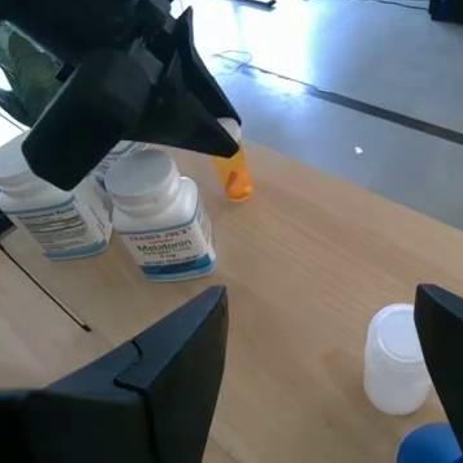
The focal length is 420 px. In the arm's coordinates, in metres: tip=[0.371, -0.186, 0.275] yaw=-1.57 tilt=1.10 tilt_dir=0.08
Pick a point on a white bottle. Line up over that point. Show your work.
White bottle: pixel (397, 363)
Where the gripper would land: (349, 448)
Gap right in the picture ≈ 0.023 m
Gap up in the picture ≈ 0.016 m
Picture right, in the arm's axes = (cos(yaw), sin(yaw)) = (cos(-1.57), sin(-1.57)) = (0.001, -1.000)
Picture up, in the arm's axes = (-sin(yaw), cos(yaw)) = (1.000, 0.001)
Move = gap right × picture right + gap up × picture up = 0.023 × (0.001, -1.000) + 0.016 × (1.000, 0.001) = (0.016, -0.023) m
Target = tip + move = (0.371, -0.186) + (0.016, -0.023) = (0.387, -0.209) m
Length of the move = √(0.016² + (-0.023)²) = 0.028 m
Lined up before moving (within 0.02 m)? 0.028 ≥ 0.02, so no
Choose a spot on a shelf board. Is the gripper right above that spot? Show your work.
Shelf board: pixel (241, 268)
Where the gripper would land: (349, 448)
Gap right in the picture ≈ -0.063 m
Gap up in the picture ≈ 0.112 m
Picture right, in the arm's axes = (cos(yaw), sin(yaw)) = (cos(-1.57), sin(-1.57)) = (0.001, -1.000)
Picture up, in the arm's axes = (-sin(yaw), cos(yaw)) = (1.000, 0.001)
Move = gap right × picture right + gap up × picture up = -0.063 × (0.001, -1.000) + 0.112 × (1.000, 0.001) = (0.112, 0.063) m
Target = tip + move = (0.371, -0.186) + (0.112, 0.063) = (0.483, -0.123) m
Length of the move = √(0.112² + 0.063²) = 0.129 m
Lined up (within 0.02 m)? 0.129 ≥ 0.02, so no
